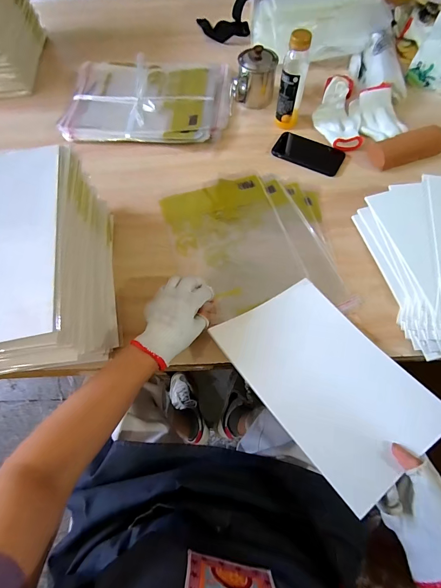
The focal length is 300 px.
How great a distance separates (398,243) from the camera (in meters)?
0.508

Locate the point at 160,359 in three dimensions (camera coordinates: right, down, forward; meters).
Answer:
(-0.083, 0.091, 0.425)

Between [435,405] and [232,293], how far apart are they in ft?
1.116

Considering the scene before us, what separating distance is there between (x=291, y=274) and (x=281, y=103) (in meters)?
0.384

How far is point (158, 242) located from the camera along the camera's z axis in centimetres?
59.3

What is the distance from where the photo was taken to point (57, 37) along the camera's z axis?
0.847m

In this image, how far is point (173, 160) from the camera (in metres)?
0.645

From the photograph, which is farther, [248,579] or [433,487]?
[433,487]

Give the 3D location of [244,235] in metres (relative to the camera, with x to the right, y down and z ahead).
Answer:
(0.047, -0.114, 0.596)

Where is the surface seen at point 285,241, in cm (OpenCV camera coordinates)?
(12.5, -10.1, 58.5)

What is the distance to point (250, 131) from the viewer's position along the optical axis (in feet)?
2.293

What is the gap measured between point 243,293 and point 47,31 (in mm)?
942

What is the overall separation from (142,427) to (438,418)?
461 millimetres

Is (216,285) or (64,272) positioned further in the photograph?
(216,285)

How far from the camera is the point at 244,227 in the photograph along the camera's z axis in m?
0.603

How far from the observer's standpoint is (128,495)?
44.1 cm

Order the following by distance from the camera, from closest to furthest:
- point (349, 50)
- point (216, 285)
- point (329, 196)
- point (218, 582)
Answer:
point (218, 582) < point (216, 285) < point (329, 196) < point (349, 50)

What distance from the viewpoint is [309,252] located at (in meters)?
0.568

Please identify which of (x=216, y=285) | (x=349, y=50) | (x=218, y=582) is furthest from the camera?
(x=349, y=50)

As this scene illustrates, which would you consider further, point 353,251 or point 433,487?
point 353,251

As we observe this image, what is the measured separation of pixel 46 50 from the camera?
32.85 inches

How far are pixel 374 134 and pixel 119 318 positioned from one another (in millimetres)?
653

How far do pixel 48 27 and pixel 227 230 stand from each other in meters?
0.826
